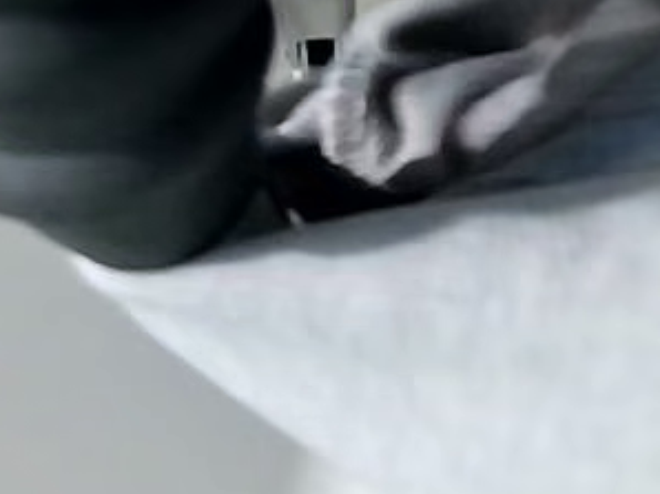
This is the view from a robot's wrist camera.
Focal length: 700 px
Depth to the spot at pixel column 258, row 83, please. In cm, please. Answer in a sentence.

The spot at pixel column 258, row 83 is at a depth of 8.3 centimeters.

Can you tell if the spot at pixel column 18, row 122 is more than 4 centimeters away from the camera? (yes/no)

yes

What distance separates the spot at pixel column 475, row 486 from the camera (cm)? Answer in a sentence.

The picture puts the spot at pixel column 475, row 486 at a depth of 9.3 centimeters.

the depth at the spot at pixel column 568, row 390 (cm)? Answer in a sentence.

The distance between the camera and the spot at pixel column 568, row 390 comes out to 8.7 centimeters.

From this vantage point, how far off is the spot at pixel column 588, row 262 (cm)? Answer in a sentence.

The spot at pixel column 588, row 262 is at a depth of 9.0 centimeters.

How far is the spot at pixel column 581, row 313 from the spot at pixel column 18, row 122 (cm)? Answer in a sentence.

The segment joining the spot at pixel column 581, row 313 and the spot at pixel column 18, row 122 has a length of 6.9 centimeters.

